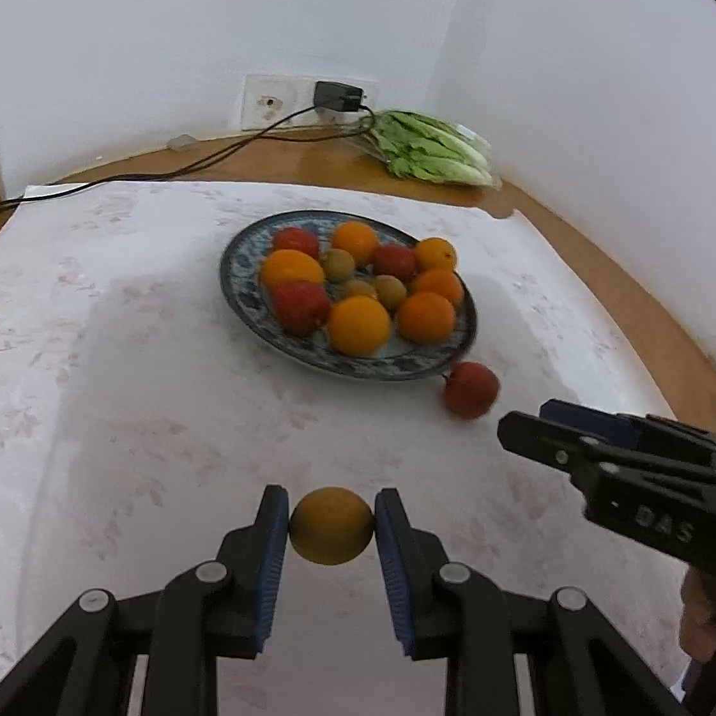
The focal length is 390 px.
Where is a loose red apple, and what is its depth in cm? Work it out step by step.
Position in the image: (469, 389)
Edges: (453, 416), (486, 366)
Span in pixels = √((486 - 453)² + (416 - 366)²) = 60 px
True span ≈ 3.4 cm
Depth = focal length · true span / span in pixels = 390 · 3.4 / 60 = 22.1 cm
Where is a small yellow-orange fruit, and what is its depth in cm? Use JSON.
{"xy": [331, 525], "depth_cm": 11.0}
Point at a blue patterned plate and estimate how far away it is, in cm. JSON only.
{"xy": [241, 294], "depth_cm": 22.8}
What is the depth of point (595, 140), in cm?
43.2
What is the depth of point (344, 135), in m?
0.42
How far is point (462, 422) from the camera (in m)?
0.22
